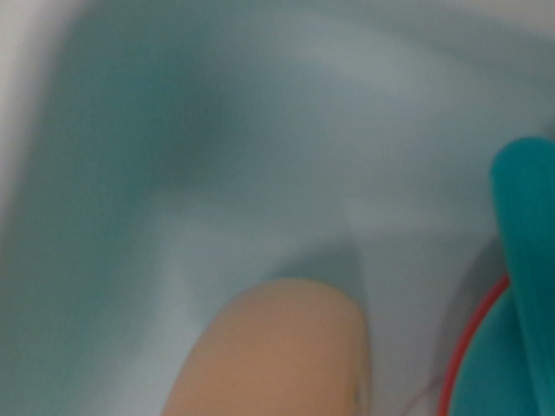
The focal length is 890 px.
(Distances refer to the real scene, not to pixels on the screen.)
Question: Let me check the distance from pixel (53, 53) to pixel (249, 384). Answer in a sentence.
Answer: The vector from pixel (53, 53) to pixel (249, 384) has a length of 2.1 inches.

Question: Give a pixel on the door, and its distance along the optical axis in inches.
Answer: No door in view, so I can't say.

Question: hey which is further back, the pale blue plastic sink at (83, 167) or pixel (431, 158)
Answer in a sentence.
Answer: Of the two, the pale blue plastic sink at (83, 167) and pixel (431, 158), the farther is pixel (431, 158).

